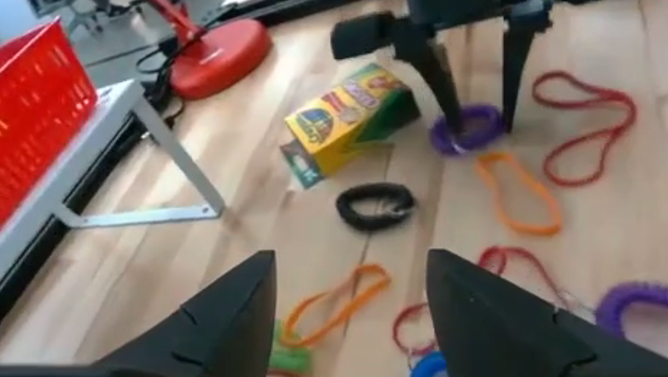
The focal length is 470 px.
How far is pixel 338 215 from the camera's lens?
0.349 metres

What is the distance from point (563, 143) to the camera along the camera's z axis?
1.020ft

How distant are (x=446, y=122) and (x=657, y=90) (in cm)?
13.4

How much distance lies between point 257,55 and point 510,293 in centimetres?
55.3

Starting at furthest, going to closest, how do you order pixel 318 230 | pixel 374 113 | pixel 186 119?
pixel 186 119 → pixel 374 113 → pixel 318 230

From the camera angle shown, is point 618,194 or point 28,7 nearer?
point 618,194

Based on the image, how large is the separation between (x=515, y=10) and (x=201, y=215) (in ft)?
0.966

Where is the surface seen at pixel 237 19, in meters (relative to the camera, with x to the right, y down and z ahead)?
(-0.144, -0.250, 0.682)

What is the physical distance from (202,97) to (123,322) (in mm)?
315

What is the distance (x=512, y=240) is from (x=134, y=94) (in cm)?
26.9

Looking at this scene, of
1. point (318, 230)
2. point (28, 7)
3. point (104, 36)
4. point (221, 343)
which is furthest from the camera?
point (28, 7)

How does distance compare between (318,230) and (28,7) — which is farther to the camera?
(28,7)

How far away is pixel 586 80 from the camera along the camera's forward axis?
343 millimetres

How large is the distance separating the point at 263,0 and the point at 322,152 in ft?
1.344

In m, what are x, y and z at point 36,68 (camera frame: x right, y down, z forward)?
(-0.179, -0.072, 0.270)

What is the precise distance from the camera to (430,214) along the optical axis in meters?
0.315

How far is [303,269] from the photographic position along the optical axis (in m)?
0.326

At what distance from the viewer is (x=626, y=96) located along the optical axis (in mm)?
317

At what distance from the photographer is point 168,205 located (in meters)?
0.450

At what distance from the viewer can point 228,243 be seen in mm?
378

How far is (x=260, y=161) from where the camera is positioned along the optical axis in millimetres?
441

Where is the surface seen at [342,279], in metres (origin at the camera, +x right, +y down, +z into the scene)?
(0.005, 0.059, 0.307)

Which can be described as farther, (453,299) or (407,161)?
(407,161)
